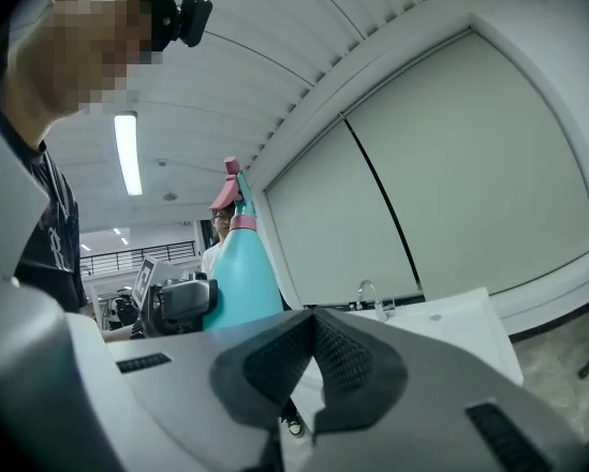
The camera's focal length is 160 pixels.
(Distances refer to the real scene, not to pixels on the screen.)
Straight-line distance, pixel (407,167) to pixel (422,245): 0.69 meters.
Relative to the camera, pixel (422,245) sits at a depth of 1.15 meters.
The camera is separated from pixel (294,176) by 2.21 meters.
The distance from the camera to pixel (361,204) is 1.55 meters.
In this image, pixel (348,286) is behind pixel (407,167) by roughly 0.69 meters.
